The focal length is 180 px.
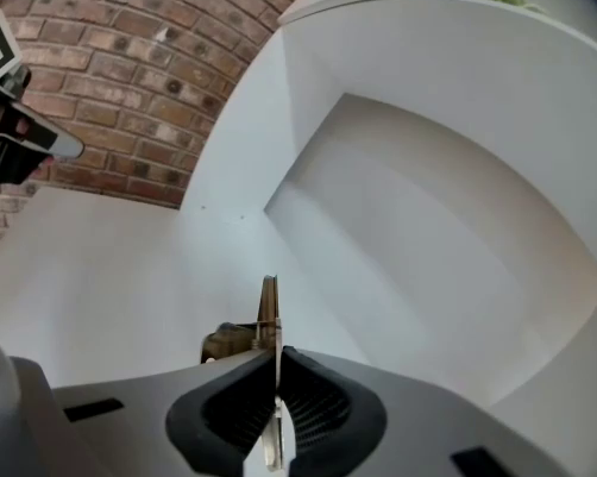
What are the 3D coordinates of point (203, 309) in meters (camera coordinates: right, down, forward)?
(-0.158, 0.117, 0.261)

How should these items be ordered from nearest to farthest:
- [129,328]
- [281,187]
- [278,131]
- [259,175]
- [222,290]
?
[129,328]
[222,290]
[278,131]
[259,175]
[281,187]

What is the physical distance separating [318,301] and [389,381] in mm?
331

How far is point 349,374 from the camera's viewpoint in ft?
0.217

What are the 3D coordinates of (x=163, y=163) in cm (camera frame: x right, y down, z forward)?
(-37.9, -22.5, 42.3)

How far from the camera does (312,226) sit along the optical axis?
53.4 cm

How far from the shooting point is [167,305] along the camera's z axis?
22.3 centimetres

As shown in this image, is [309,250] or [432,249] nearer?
[432,249]

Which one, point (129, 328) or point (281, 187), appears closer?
point (129, 328)

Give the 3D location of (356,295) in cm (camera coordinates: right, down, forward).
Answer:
(14.3, 13.7, 41.7)

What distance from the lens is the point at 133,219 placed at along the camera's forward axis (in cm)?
29.8

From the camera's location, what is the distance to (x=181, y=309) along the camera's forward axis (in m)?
0.233

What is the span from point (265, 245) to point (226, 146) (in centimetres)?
27.5

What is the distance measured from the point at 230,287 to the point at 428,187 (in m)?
0.477

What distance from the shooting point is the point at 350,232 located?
18.03 inches

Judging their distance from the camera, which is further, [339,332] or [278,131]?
[278,131]

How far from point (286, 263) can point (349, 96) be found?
57.3 cm

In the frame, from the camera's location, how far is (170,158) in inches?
16.82

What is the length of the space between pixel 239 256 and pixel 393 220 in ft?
1.247

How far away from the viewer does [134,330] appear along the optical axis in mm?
163

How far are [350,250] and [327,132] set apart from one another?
0.392 meters

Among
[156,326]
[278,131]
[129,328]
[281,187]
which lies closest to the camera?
[129,328]

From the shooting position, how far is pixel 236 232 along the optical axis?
1.689 feet
